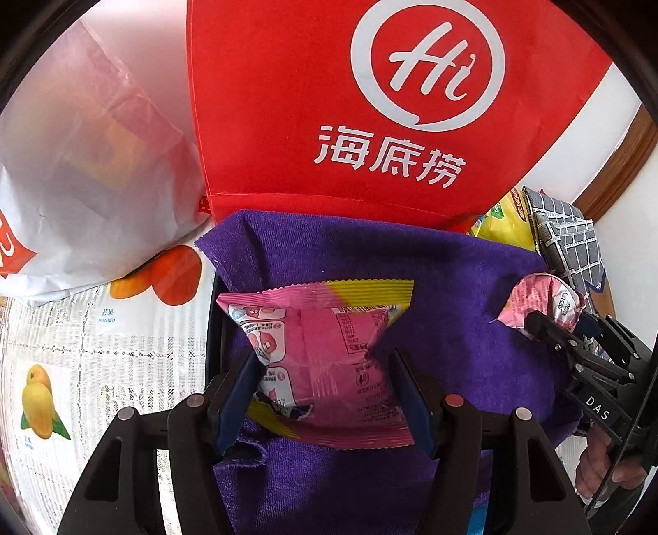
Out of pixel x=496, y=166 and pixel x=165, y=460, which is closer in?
Pixel x=165, y=460.
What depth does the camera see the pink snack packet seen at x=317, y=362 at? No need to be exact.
Roughly 0.09 m.
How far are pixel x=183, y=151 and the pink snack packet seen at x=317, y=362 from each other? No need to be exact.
Roughly 0.17 m.
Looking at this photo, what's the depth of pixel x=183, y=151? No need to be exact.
Roughly 0.15 m.
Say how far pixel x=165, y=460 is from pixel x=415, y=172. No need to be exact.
Roughly 0.24 m.
